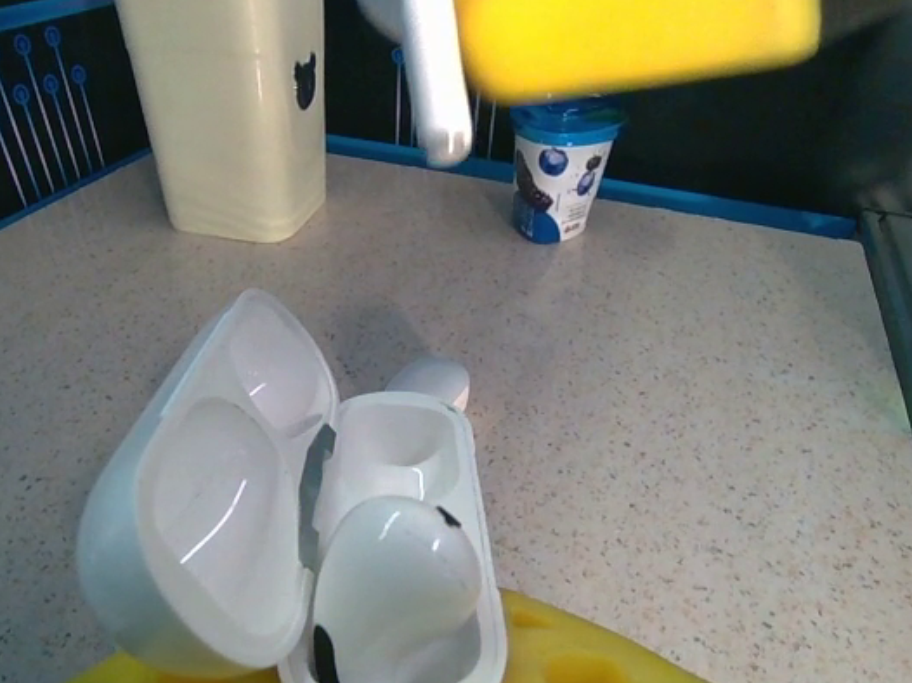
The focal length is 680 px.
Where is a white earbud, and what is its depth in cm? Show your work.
Pixel: (397, 583)
Edges: (318, 580), (465, 620)
Size in pixels = √((465 − 318)² + (620 − 580)²) = 152 px
True size ≈ 1.4 cm
Distance = focal length × true size ÷ size in pixels = 680 × 1.4 ÷ 152 = 6.3 cm
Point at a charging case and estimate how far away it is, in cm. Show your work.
Pixel: (217, 505)
Edges: (132, 430), (504, 665)
Size in pixels = √((504 − 132)² + (665 − 430)²) = 440 px
True size ≈ 3.9 cm
Distance = focal length × true size ÷ size in pixels = 680 × 3.9 ÷ 440 = 6.0 cm
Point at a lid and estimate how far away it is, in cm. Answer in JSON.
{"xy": [195, 572], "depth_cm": 5.2}
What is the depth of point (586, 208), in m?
0.570
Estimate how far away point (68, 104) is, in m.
0.673
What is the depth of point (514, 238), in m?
0.581
